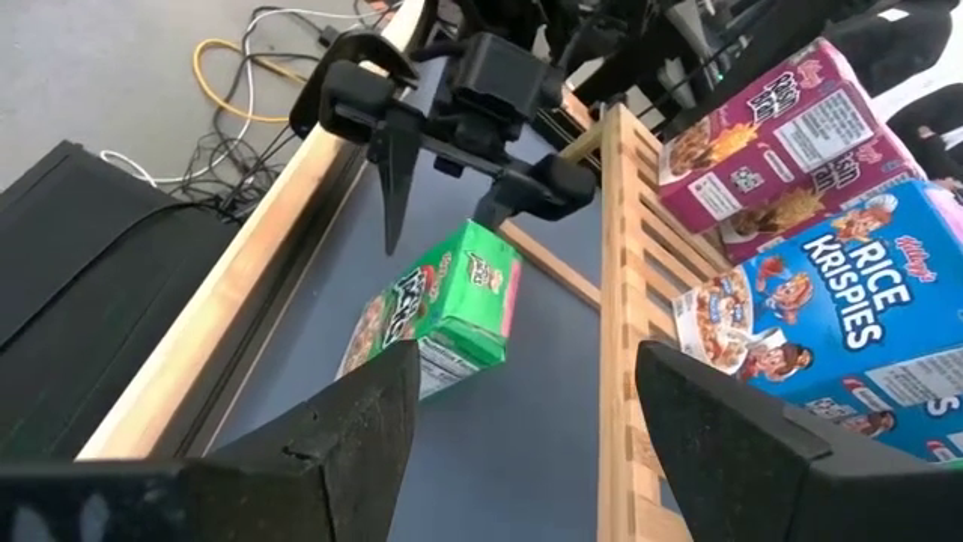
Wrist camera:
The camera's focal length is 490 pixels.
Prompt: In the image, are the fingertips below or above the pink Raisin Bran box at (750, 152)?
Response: The fingertips appear below the pink Raisin Bran box at (750, 152) in the image.

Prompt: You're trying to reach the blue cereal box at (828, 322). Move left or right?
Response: That's right.

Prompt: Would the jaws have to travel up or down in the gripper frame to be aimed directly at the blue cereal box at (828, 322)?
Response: In gripper coordinates, the vertical direction toward the blue cereal box at (828, 322) is down.

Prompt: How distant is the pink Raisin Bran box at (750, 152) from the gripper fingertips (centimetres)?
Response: Approximately 25.3 centimetres.

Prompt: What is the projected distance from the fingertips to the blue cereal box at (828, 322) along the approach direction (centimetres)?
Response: The blue cereal box at (828, 322) is 8.6 centimetres ahead.

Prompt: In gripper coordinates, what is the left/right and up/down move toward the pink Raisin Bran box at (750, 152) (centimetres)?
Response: The sideways and vertical offset from the gripper's axis to the pink Raisin Bran box at (750, 152) is 14.8 centimetres to the right and 2.5 centimetres up.

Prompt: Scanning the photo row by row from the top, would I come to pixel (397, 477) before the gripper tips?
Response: No.

